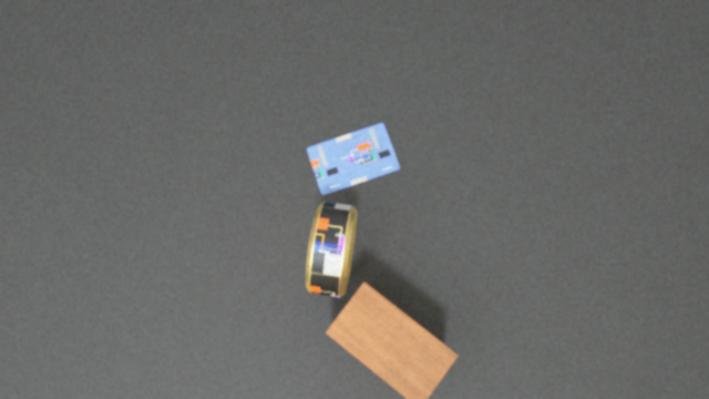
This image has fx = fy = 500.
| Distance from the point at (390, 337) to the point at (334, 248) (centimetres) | 9 |
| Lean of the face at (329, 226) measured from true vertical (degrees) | 69 |
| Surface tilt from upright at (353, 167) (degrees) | 90 |
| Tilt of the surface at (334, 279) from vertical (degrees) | 47 |
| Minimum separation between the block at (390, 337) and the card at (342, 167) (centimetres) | 10 |
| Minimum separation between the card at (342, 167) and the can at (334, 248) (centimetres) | 3 |
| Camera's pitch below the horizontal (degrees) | 78 |
